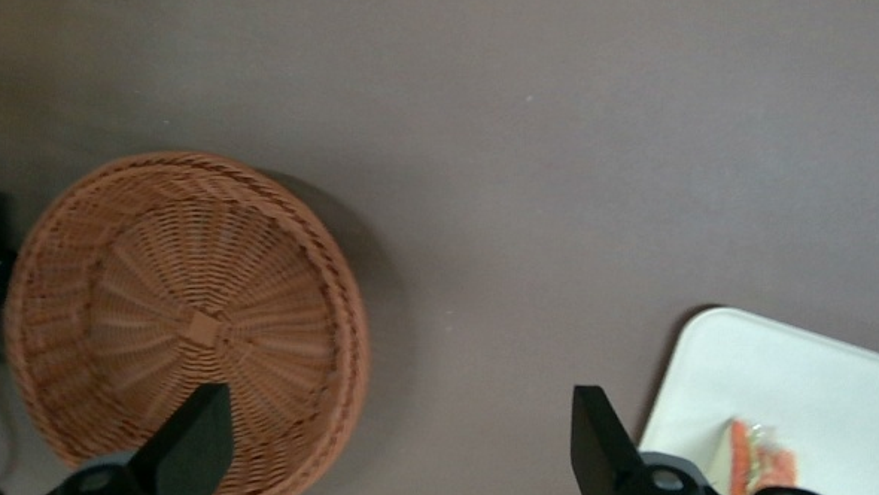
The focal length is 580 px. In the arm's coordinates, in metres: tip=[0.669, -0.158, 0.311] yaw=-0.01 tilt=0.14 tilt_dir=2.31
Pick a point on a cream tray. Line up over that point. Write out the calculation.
Cream tray: pixel (803, 400)
Spot straight below the gripper: (469, 247)
Gap right in the picture ≈ 0.262 m
Gap up in the picture ≈ -0.121 m
Picture right, in the arm's axes = (cos(yaw), sin(yaw)) = (cos(-0.01), sin(-0.01)) = (1.000, -0.010)
Picture up, in the arm's axes = (-sin(yaw), cos(yaw)) = (0.010, 1.000)
Move = gap right * picture right + gap up * picture up = 0.262 * (1.000, -0.010) + (-0.121) * (0.010, 1.000) = (0.261, -0.124) m
Goal = tip + move = (0.669, -0.158) + (0.261, -0.124) = (0.930, -0.282) m
Length of the move = sqrt(0.261^2 + (-0.124)^2) = 0.289 m
Lined up already (within 0.02 m)? 0.289 >= 0.02, so no
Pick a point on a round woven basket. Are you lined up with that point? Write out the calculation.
Round woven basket: pixel (185, 324)
Spot straight below the gripper: (469, 247)
Gap right in the picture ≈ -0.234 m
Gap up in the picture ≈ -0.062 m
Picture right, in the arm's axes = (cos(yaw), sin(yaw)) = (cos(-0.01), sin(-0.01)) = (1.000, -0.010)
Picture up, in the arm's axes = (-sin(yaw), cos(yaw)) = (0.010, 1.000)
Move = gap right * picture right + gap up * picture up = -0.234 * (1.000, -0.010) + (-0.062) * (0.010, 1.000) = (-0.235, -0.060) m
Goal = tip + move = (0.669, -0.158) + (-0.235, -0.060) = (0.434, -0.218) m
Length of the move = sqrt((-0.235)^2 + (-0.060)^2) = 0.243 m
Lined up (within 0.02 m)? 0.243 >= 0.02, so no
